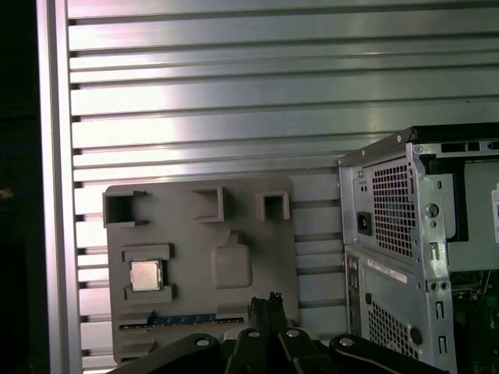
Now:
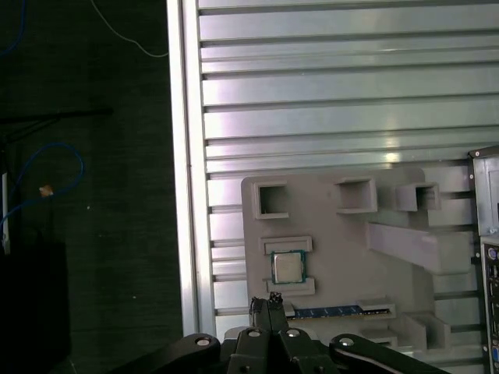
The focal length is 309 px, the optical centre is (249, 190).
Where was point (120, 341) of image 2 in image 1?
hidden
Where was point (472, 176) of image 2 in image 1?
[338, 184]
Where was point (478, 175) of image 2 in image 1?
[343, 184]
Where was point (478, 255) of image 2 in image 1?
[343, 263]
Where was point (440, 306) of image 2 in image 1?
[306, 314]
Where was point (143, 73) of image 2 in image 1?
hidden
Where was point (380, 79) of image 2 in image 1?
[249, 88]
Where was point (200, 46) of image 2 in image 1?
[70, 56]
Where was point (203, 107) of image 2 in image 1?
[73, 117]
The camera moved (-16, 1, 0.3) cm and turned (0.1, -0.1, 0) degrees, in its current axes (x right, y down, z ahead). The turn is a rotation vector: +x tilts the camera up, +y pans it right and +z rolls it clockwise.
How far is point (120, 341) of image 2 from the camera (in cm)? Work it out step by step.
In image 1: hidden, so can't triangulate
Depth ≈ 117.7 cm
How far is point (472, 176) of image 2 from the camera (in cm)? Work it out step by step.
In image 1: (338, 184)
Lens distortion: small
Corrected for the turn = (338, 184) rotated by (-0.1, 0.1, 0) degrees = (339, 185)
Disparity in x = 339 - 472 = -133 px
Pixels from centre = 339 - 249 = 90 px
Depth = (focal length × move right - pixels from centre × move ahead) / disparity = (309 × (-16) - 90 × 0.3) / (-133) = (-4944 - 27) / (-133) = -4971 / (-133) = 37.4 cm
